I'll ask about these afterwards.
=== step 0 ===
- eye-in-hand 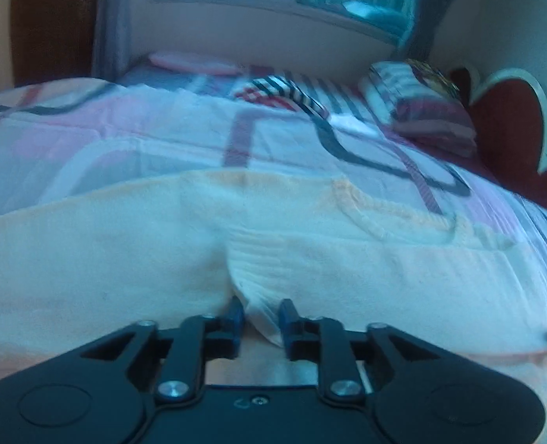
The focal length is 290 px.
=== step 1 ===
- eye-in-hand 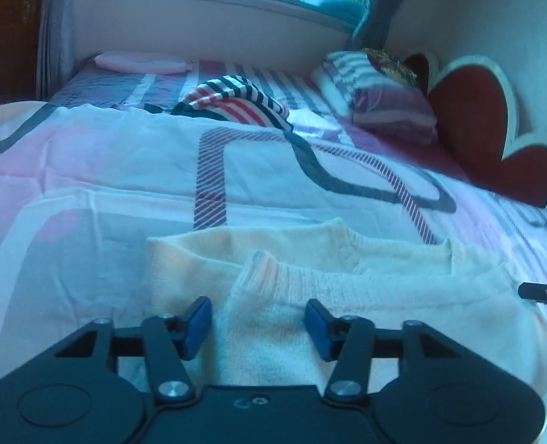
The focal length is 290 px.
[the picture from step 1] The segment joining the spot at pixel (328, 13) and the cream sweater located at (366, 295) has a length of 1.96 m.
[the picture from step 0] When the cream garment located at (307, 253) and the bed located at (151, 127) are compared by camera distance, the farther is the bed.
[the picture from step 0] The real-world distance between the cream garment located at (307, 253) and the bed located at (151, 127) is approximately 0.22 m.
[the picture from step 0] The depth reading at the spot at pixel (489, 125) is 1.23 m.
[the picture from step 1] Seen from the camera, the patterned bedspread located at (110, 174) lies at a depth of 0.22 m.
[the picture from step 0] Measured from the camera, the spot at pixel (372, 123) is 1.25 m away.
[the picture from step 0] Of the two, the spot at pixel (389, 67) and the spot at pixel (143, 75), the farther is the spot at pixel (389, 67).
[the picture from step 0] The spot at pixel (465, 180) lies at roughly 0.40 m from the camera.
